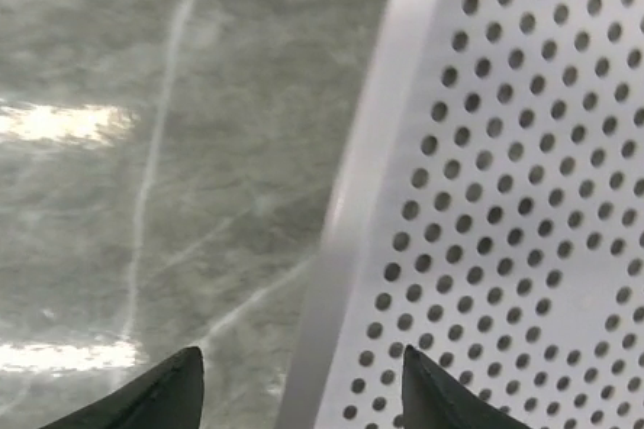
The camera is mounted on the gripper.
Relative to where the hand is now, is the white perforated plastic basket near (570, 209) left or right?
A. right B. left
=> A
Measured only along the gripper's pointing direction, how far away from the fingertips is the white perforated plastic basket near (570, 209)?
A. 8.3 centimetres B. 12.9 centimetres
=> A
